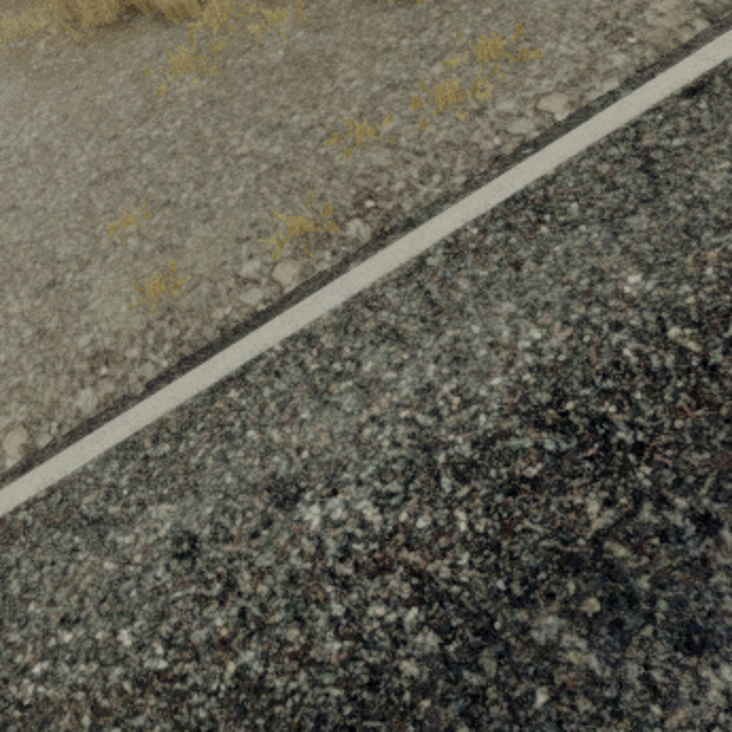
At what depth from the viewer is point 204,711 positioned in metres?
2.94

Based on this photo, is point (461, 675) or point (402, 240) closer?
point (461, 675)

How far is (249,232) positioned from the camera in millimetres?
4394

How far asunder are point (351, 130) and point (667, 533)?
9.87ft

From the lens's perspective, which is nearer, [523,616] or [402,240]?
[523,616]

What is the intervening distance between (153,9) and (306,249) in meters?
3.70

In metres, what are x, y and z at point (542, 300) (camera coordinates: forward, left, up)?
(3.61, -0.84, 0.35)

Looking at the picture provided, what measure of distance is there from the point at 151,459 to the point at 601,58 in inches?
148

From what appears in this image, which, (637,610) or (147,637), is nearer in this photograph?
(637,610)

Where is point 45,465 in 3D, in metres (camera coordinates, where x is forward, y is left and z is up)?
(3.68, 1.84, -0.57)

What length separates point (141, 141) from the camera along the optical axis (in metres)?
5.01

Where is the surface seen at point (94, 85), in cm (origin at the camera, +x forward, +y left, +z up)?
(549, 240, 248)

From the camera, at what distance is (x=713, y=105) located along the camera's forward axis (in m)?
4.01

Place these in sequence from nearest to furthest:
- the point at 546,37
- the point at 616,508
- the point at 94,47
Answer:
the point at 616,508 < the point at 546,37 < the point at 94,47

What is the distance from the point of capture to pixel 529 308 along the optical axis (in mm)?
3597

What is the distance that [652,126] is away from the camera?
13.2 feet

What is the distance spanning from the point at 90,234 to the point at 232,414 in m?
2.06

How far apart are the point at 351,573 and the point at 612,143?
275cm

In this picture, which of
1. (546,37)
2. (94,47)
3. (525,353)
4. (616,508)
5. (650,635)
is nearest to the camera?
(650,635)

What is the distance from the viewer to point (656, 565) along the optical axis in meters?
2.96

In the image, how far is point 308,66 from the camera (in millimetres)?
5037

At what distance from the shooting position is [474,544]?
10.2ft

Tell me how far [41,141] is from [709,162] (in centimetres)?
479
